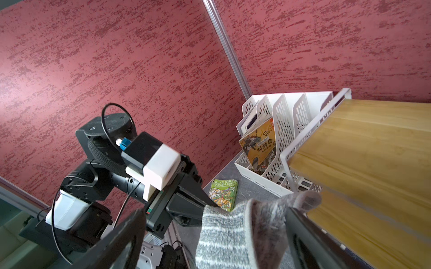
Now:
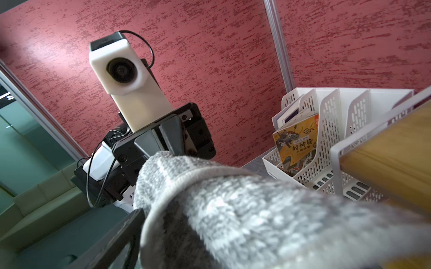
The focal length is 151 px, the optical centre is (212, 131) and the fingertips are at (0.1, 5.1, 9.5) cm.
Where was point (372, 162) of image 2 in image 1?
[308, 160]
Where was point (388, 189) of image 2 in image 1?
[321, 182]
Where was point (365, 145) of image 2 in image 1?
[303, 146]
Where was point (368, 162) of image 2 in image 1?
[306, 161]
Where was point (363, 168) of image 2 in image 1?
[304, 166]
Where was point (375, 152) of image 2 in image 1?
[309, 151]
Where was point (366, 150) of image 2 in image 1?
[304, 151]
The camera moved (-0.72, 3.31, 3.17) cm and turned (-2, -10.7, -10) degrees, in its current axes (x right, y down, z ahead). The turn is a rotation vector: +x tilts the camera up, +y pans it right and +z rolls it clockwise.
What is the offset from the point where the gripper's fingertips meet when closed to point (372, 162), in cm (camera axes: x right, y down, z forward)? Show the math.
In image 1: (308, 160)
Lens distortion: small
Corrected for the turn = (308, 160) rotated by (2, 10.7, 10) degrees = (345, 180)
Disparity in x = 345 − 372 = -27 px
Pixels from centre = 345 − 212 = 133 px
Depth = (focal length × move right − pixels from centre × move ahead) / disparity = (151 × (-0.72) − 133 × 3.17) / (-27) = (-108.72 − 421.61) / (-27) = -530.33 / (-27) = 19.6 cm
Right of the camera ≈ 20.7 cm
Down from the camera ≈ 3.8 cm
From the fingertips = (right, down, depth) − fingertips = (20.7, 3.8, 19.6) − (0.1, 5.1, 9.5) = (20.6, -1.3, 10.1) cm
Between the fingers? no
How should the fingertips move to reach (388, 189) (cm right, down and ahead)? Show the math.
In image 1: (321, 182)
Lens distortion: small
Corrected for the turn = (321, 182) rotated by (2, 10.7, 10) degrees = (356, 208)
Disparity in x = 356 − 388 = -32 px
Pixels from centre = 356 − 212 = 144 px
Depth = (focal length × move right − pixels from centre × move ahead) / disparity = (151 × (-0.72) − 144 × 3.17) / (-32) = (-108.72 − 456.48) / (-32) = -565.2 / (-32) = 17.7 cm
Right of the camera ≈ 20.7 cm
Down from the camera ≈ 6.3 cm
From the fingertips = (right, down, depth) − fingertips = (20.7, 6.3, 17.7) − (0.1, 5.1, 9.5) = (20.6, 1.2, 8.2) cm
Between the fingers? no
